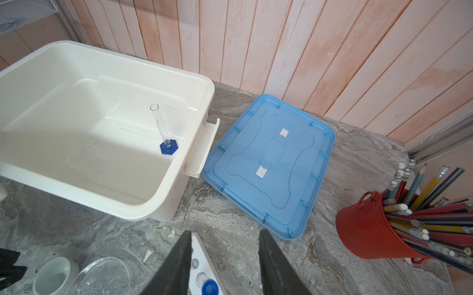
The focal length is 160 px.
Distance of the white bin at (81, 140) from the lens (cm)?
Approx. 39.4 cm
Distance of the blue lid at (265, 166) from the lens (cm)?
Approx. 39.8 cm
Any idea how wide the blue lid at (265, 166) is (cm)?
Approx. 25.2 cm
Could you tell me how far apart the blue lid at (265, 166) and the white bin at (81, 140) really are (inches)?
Approx. 17.5 in
